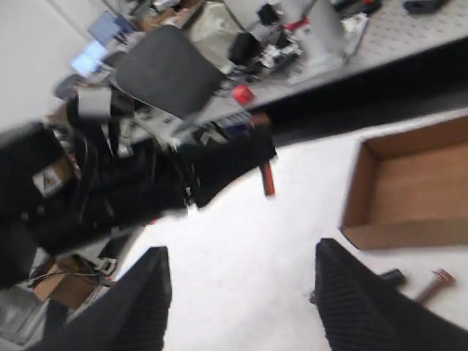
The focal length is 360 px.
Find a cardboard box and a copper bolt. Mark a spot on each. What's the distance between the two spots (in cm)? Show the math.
Cardboard box: pixel (406, 201), depth ≈ 49.1 cm
Copper bolt: pixel (442, 281), depth ≈ 37.7 cm
Offset across the image ≈ 7.2 cm
Depth offset = 49.1 − 37.7 = 11.4 cm
Total distance = √(offset across the image² + depth offset²) = √(7.2² + 11.4²) = 13.5 cm
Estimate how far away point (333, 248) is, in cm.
10.5
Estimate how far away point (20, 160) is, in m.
0.26
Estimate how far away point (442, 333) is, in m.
0.07
